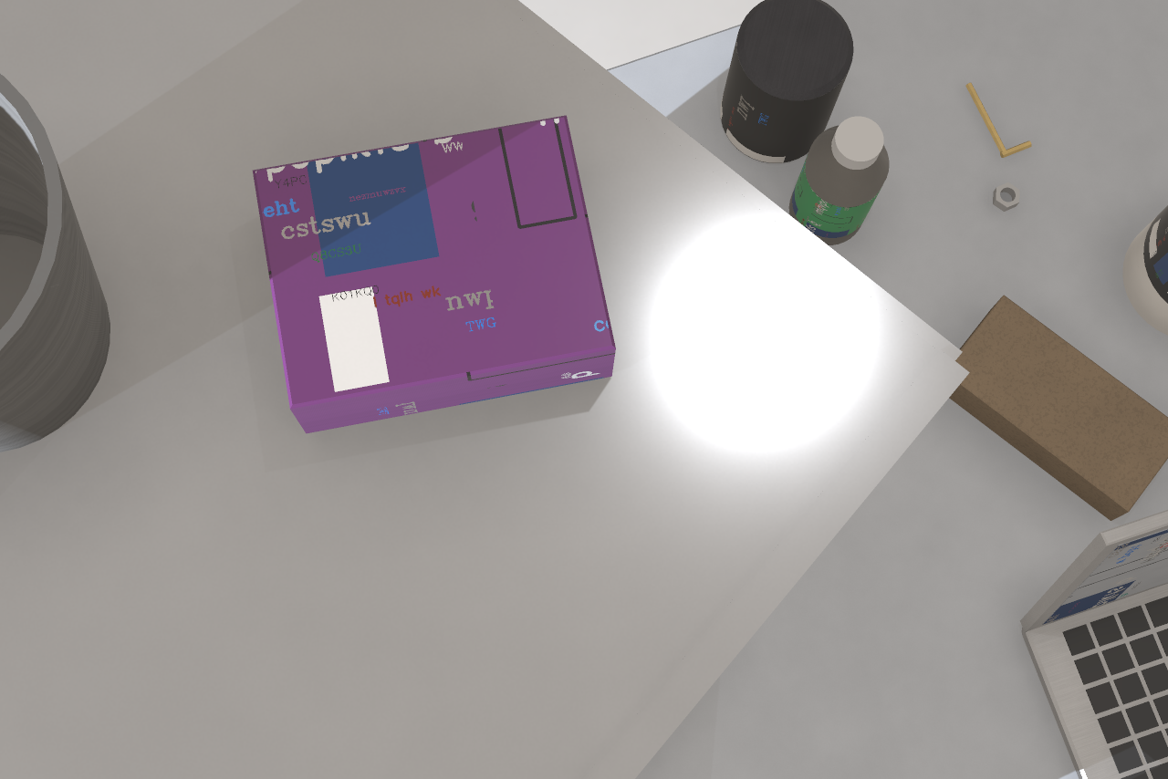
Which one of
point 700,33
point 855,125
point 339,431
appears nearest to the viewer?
point 339,431

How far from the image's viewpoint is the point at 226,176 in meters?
0.44

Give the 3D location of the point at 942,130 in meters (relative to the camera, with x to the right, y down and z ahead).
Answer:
(0.249, -0.180, 1.116)

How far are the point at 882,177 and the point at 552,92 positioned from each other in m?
0.60

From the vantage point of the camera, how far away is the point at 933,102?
3.678ft

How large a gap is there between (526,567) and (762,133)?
697mm

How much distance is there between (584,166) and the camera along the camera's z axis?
17.28 inches

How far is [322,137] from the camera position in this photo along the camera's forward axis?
1.442 feet

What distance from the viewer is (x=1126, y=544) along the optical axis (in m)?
0.86

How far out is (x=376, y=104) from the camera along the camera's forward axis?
442mm

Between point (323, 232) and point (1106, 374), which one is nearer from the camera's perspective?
point (323, 232)

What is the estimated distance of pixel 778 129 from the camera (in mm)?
1048

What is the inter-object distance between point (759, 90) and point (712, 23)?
107.1 cm

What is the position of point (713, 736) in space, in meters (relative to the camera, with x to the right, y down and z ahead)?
(0.081, 0.218, 1.009)

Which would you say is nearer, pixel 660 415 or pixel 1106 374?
pixel 660 415

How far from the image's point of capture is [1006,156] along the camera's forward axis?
1.11m

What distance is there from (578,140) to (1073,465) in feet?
2.20
